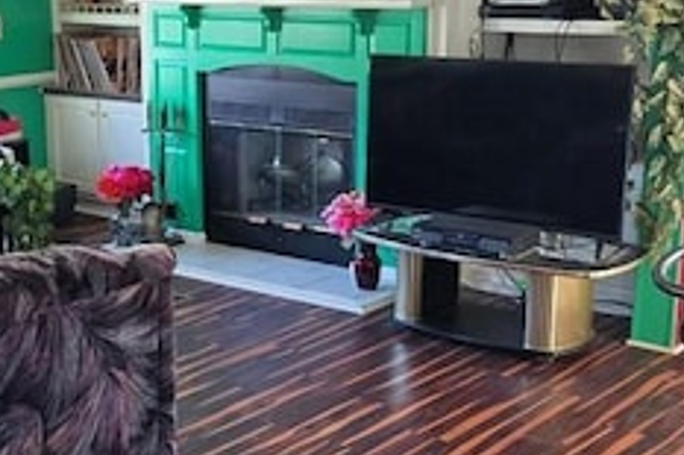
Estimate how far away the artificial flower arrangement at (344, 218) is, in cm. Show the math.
Endpoints: (365, 196), (330, 234)
True size ≈ 24.5 cm
Apparent size = √((365 − 330)² + (234 − 196)²) = 52 px
Focal length ≈ 1220 px
Distance = focal length × true size / apparent size = 1220 × 24.5 / 52 = 574.8 cm
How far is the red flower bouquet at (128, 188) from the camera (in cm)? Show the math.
Endpoints: (95, 185), (154, 185)
True size ≈ 31.4 cm
Apparent size = 154 − 95 = 59 px
Distance = focal length × true size / apparent size = 1220 × 31.4 / 59 = 649.3 cm
